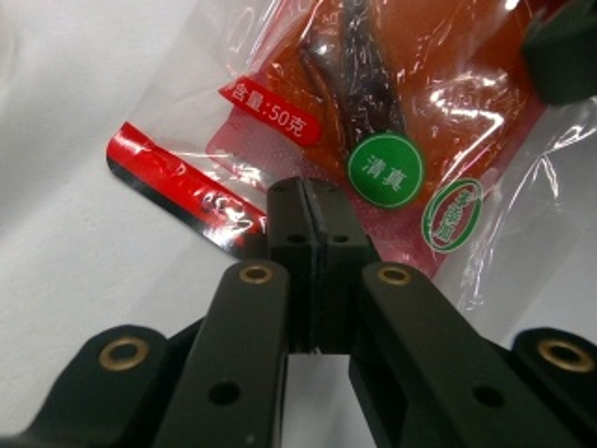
Determine whether the red snack packet at <364, 103> is positioned at a distance of less than 20 cm from the camera.
yes
Please tell me the depth of the surface at <53, 161> as seen from the camera. Use centimeters. Number only.
11.3
What depth does the camera see the surface at <359, 238> at, in centimeters? Number only.
8.2
Would you say the surface at <553, 241> is behind the surface at <299, 404>, depth-wise, from the camera's view?
yes
In this picture, how far from the camera is the surface at <64, 133>, in centimeters? Number only.
11.7
Determine the distance from the red snack packet at <364, 103> to the surface at <359, 238>. Use centimeters. Number only.
3.6
Now find how far the surface at <53, 161> is from the surface at <64, 133>. Use centimeters. Number only.
1.0
What depth would a depth sensor at the camera report for the surface at <138, 167>, in centimeters? Number only.
11.4
